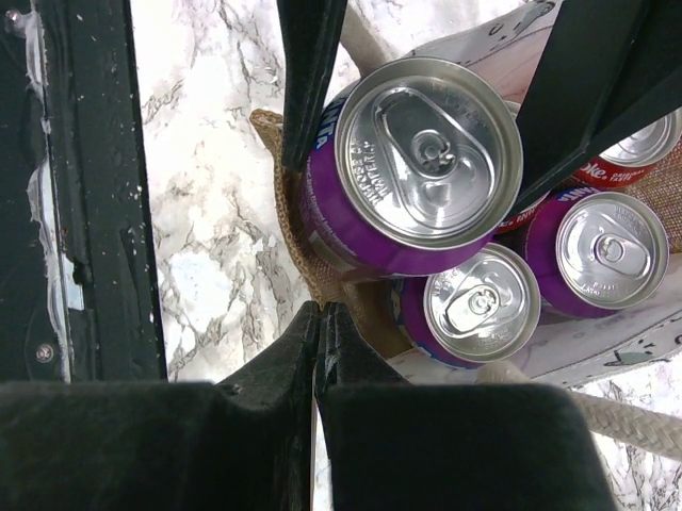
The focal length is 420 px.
Find the distance between the red can at (x=623, y=168) and the camera. I need it in inches. Round it. Don't use digits. -> Eight inches
i need the depth for the point at (x=43, y=246)
I need it in inches. Round it. Don't use digits. -> Eleven inches
I need to know: is the point at (x=180, y=144) over 20 inches from the camera? (Y/N) -> N
As seen in the photo, which lies farther from the camera: the point at (x=564, y=246) or the point at (x=72, y=115)? -> The point at (x=72, y=115)
Compare the depth of the point at (x=22, y=213) and the point at (x=423, y=210). Which is farther? -> The point at (x=22, y=213)
